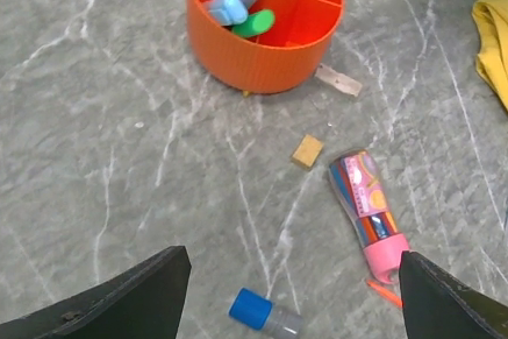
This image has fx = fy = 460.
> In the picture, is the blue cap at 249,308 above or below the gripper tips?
below
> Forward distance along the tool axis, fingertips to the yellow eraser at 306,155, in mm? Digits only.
256
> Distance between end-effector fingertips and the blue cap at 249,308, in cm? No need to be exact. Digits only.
25
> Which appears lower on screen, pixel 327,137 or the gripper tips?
the gripper tips
